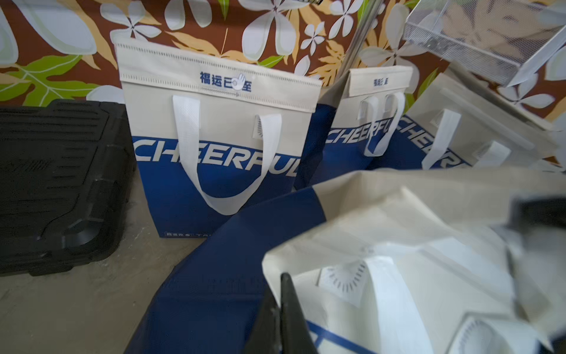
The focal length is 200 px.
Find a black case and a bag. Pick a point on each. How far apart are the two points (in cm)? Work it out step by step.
Black case: at (67, 160), depth ≈ 29.4 cm
Bag: at (236, 109), depth ≈ 21.8 cm
Gap in the image plane ≈ 27.2 cm
Depth gap = 29.4 - 21.8 = 7.6 cm
Distance = √(gap in the image plane² + depth gap²) = √(27.2² + 7.6²) = 28.2 cm
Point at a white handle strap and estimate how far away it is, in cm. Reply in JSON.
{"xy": [449, 118], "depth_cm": 35.2}
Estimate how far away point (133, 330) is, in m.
0.26
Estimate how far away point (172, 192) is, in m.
0.26
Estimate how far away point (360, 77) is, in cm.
29.3
